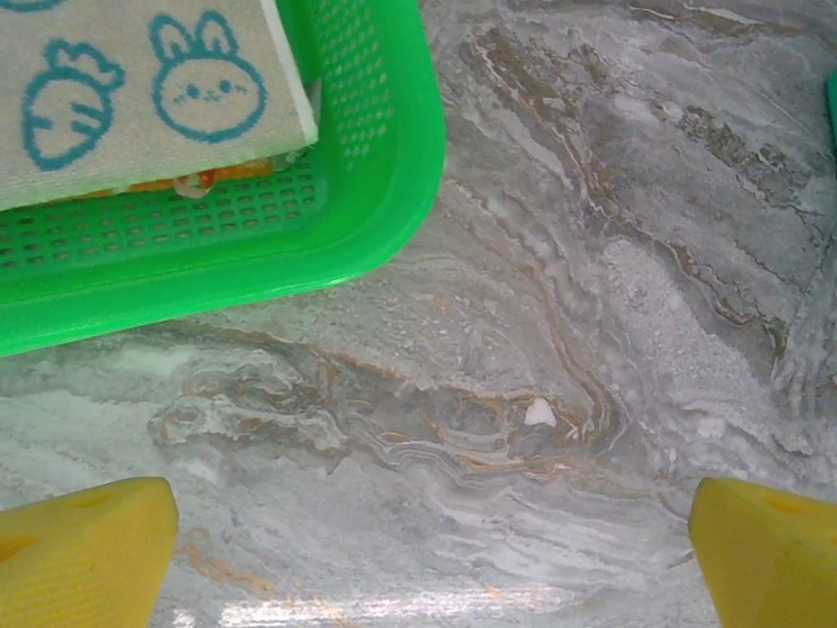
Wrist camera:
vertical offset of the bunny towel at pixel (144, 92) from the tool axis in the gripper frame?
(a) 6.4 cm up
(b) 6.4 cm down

a

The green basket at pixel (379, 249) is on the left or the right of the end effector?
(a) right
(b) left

b

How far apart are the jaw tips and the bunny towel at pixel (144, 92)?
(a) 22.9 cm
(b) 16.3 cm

a

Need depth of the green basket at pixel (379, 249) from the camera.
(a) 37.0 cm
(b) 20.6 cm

b

